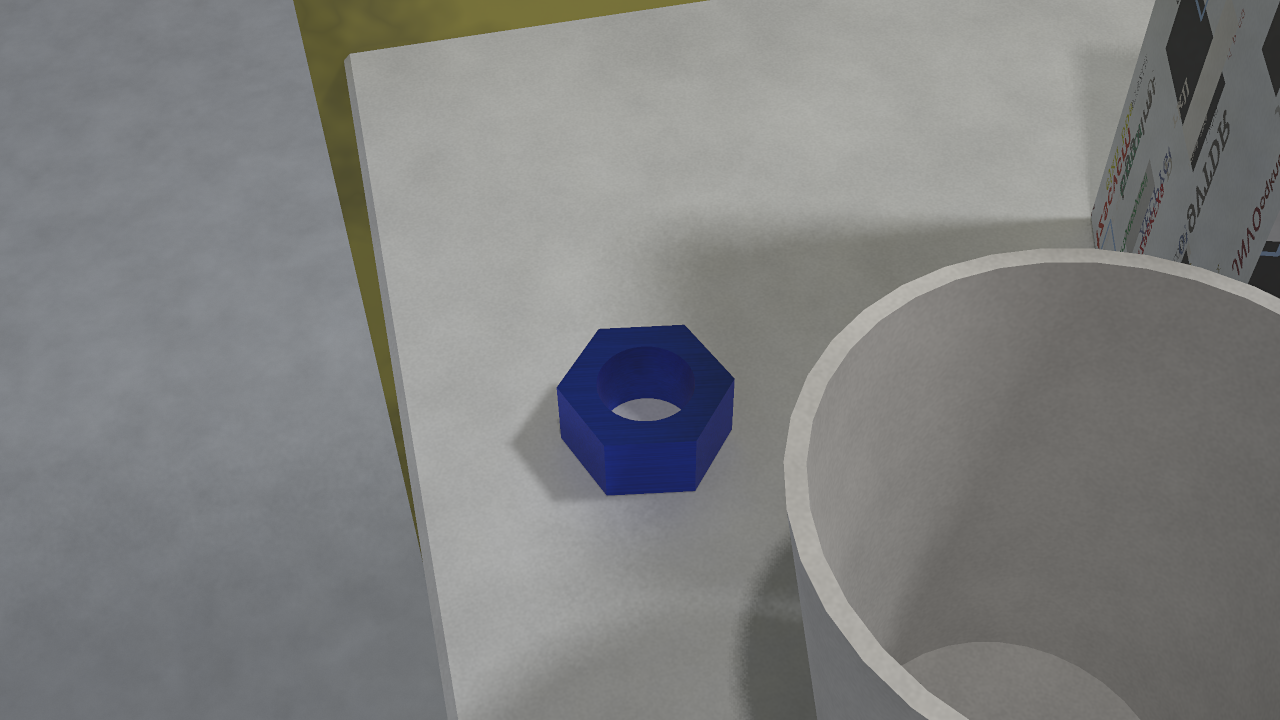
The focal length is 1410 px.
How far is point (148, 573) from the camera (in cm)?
125.9
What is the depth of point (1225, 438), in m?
0.217
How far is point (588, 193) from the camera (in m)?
0.357
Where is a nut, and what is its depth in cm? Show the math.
Location: (640, 376)
Edge pixels: (559, 414), (732, 405)
Span in pixels = √((732 - 559)² + (414 - 405)²) = 173 px
Actual span ≈ 3.6 cm
Distance from the camera = focal length · actual span / span in pixels = 1410 · 3.6 / 173 = 29.3 cm
